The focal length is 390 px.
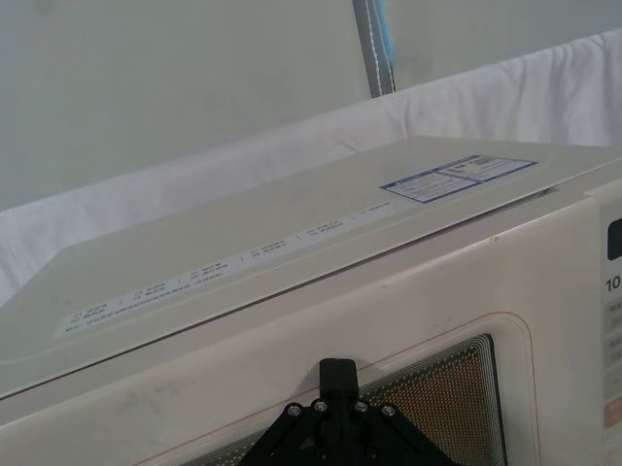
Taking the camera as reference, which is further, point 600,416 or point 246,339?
point 600,416

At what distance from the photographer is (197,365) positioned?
156 mm

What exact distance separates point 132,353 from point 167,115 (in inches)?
23.87

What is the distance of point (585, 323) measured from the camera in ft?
0.731

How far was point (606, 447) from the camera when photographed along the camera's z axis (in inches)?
10.36

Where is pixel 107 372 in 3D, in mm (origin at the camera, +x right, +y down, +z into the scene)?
(-89, 60, 165)

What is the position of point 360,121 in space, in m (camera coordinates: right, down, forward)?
(0.062, -0.150, 0.515)

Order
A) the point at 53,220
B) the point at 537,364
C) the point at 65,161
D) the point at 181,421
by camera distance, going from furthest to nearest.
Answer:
1. the point at 65,161
2. the point at 53,220
3. the point at 537,364
4. the point at 181,421

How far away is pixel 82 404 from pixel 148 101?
63.9 centimetres

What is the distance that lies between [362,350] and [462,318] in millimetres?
54

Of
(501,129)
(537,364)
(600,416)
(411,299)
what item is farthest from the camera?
(501,129)

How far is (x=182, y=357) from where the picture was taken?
0.511 feet

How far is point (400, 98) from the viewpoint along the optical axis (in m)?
0.528

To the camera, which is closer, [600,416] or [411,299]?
[411,299]

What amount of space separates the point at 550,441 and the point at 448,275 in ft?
0.500

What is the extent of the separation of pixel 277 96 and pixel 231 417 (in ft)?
2.138

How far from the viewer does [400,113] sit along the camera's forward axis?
527 millimetres

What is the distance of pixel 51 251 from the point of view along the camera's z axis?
1.464 ft

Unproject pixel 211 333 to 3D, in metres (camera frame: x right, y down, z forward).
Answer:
(-0.046, 0.045, 0.172)

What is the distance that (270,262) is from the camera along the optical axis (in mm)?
218

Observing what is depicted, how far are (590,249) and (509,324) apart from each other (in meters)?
0.062

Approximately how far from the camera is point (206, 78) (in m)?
0.686
